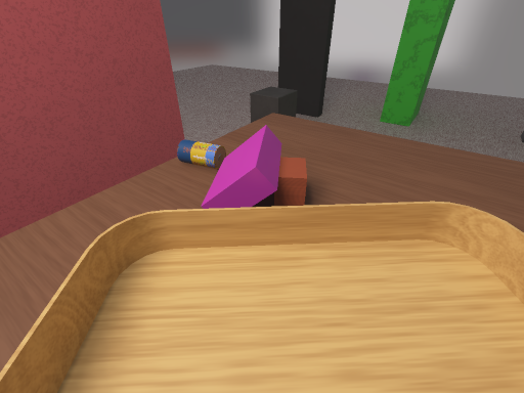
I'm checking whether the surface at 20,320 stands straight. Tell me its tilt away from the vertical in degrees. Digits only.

90

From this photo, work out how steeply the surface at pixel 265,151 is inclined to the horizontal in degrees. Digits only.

49

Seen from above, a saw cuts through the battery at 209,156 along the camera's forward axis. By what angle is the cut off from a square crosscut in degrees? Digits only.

23

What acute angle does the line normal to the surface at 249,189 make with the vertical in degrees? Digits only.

90

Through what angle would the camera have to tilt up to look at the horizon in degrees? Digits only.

34

